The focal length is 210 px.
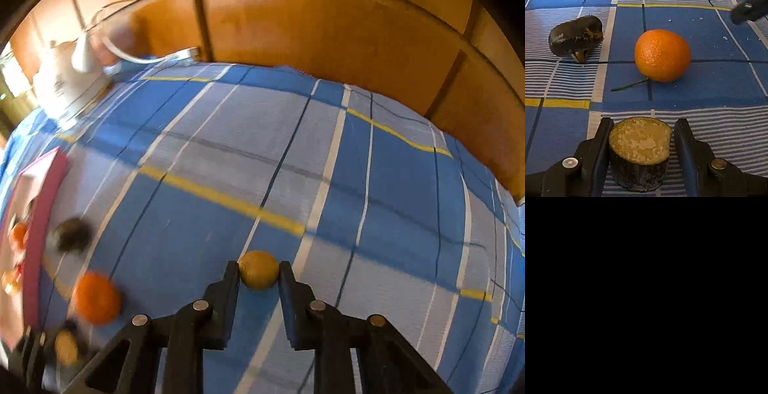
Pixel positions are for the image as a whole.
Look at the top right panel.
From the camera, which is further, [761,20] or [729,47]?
[761,20]

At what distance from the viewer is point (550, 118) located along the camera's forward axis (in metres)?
0.13

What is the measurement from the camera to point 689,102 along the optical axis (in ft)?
0.47

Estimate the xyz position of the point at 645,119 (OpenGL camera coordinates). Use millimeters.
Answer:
(-1, -11, -110)

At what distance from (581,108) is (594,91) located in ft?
0.06

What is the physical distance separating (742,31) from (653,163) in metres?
0.19

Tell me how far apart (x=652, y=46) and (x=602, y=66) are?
5.3 centimetres

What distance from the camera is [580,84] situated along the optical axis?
15.2 cm

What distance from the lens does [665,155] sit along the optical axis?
3.70 inches

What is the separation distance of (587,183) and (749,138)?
104 mm

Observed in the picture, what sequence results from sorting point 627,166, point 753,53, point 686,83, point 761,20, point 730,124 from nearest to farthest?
1. point 627,166
2. point 730,124
3. point 686,83
4. point 753,53
5. point 761,20

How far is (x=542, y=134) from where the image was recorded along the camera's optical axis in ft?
0.40

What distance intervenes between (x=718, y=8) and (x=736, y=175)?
23.8 cm

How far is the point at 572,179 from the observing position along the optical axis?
7.1 cm

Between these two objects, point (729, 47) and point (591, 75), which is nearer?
point (591, 75)

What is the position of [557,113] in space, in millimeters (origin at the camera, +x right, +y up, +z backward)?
(-61, -11, -133)

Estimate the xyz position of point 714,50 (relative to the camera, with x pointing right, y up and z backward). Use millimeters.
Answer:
(65, 44, -185)

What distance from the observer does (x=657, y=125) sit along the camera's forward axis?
10.7cm

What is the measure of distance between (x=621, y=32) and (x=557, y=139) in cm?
12.6

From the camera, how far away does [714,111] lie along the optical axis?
139 millimetres

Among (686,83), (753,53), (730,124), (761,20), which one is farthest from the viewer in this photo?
(761,20)

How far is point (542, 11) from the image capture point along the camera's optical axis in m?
0.23

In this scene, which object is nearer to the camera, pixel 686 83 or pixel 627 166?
pixel 627 166
